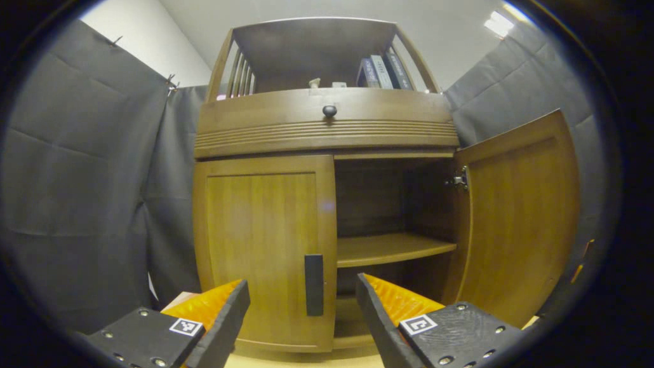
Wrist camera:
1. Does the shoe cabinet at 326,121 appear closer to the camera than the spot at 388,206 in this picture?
yes
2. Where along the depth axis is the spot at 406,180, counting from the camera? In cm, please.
71.7 cm
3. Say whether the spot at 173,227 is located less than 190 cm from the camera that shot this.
yes
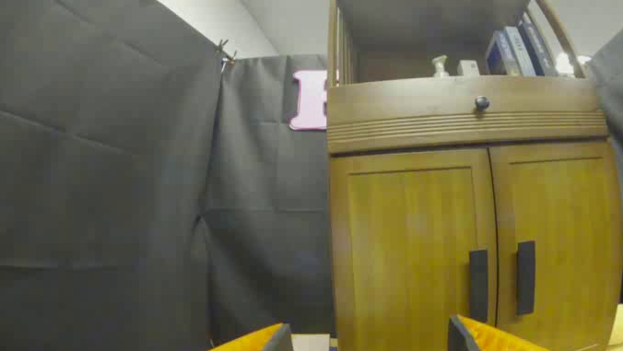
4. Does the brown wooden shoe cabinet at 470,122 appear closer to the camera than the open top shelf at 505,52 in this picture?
yes
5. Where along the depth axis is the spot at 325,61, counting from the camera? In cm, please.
157.8 cm
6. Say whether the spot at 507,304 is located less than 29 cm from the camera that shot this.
no
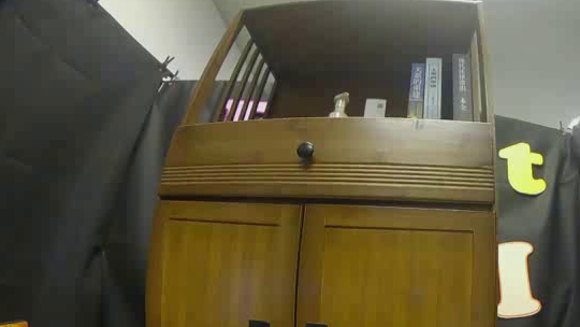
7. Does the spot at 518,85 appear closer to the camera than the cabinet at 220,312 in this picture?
no
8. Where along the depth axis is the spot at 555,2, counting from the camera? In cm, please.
124.6 cm
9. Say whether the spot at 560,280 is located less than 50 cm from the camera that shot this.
no
